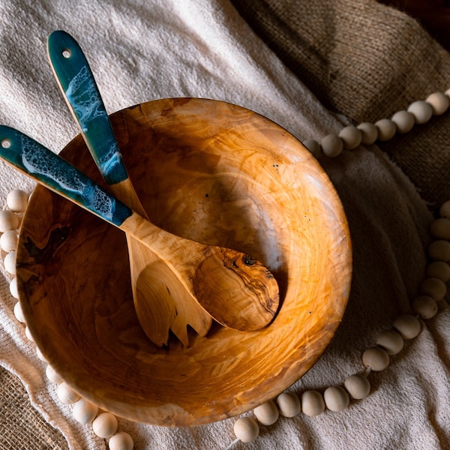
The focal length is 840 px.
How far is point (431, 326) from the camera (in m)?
0.81
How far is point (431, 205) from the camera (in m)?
0.87
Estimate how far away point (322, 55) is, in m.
0.89
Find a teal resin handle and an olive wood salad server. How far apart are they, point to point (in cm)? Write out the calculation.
Teal resin handle: at (86, 104), depth ≈ 66.0 cm
Olive wood salad server: at (108, 157), depth ≈ 66.6 cm
Offset in the image plane ≈ 4.4 cm
Depth offset = 66.6 - 66.0 = 0.6 cm
Straight-line distance = √(offset in the image plane² + depth offset²) = √(4.4² + 0.6²) = 4.4 cm
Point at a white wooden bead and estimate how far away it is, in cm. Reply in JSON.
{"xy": [312, 403], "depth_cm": 75.1}
